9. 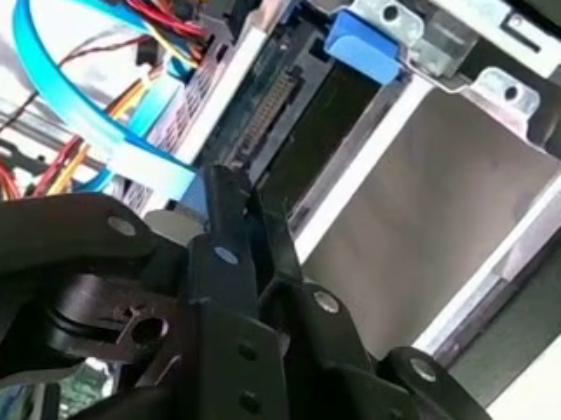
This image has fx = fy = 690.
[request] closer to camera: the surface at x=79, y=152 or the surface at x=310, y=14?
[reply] surface at x=310, y=14
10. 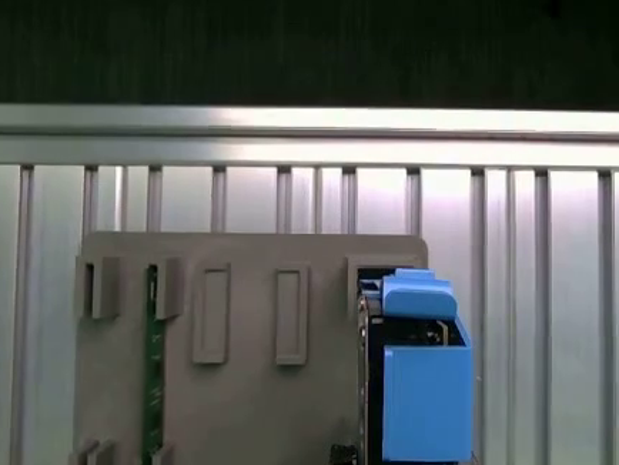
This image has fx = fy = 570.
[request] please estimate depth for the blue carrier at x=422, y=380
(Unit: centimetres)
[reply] 12.1
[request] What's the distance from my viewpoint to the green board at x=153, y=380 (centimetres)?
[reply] 32.8
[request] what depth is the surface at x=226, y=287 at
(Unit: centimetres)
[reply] 33.7
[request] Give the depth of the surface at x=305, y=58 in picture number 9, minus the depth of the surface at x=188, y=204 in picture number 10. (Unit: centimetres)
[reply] -18.7
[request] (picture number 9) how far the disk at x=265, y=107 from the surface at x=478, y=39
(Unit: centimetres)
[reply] 5.1
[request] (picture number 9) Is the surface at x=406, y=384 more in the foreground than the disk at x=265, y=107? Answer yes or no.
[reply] Yes.
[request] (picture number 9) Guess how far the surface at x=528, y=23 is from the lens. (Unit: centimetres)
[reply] 15.5
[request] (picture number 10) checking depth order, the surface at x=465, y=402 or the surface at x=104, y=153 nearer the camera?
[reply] surface at x=465, y=402
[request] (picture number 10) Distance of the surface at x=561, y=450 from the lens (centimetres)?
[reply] 32.9
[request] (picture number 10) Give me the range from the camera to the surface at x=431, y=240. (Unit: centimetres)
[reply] 34.1
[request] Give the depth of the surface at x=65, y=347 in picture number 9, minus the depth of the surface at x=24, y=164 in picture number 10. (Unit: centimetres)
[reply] -26.0
